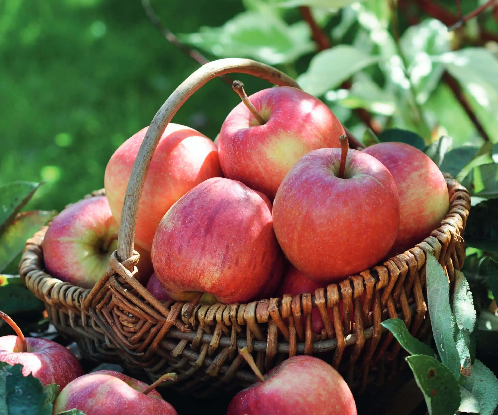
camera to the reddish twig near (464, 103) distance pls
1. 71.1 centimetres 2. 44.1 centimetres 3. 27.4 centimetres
1
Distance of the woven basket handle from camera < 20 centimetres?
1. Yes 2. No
2
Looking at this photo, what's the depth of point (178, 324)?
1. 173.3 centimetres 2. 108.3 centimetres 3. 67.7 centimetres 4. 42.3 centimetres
4
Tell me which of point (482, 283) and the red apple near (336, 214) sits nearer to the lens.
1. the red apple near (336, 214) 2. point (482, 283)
1
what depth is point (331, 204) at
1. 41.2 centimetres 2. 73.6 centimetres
1
